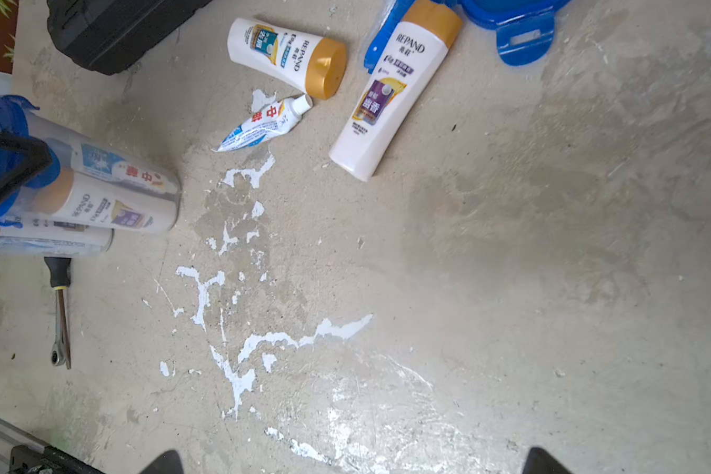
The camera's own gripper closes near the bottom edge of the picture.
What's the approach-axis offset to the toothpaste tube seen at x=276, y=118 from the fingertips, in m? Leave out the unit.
0.271
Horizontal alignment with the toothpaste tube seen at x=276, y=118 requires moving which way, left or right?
left
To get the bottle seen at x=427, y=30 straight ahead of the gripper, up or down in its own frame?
up
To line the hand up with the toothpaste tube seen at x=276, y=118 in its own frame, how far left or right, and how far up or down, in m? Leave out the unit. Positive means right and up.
[-0.067, 0.058]
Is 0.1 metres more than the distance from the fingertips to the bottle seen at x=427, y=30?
No
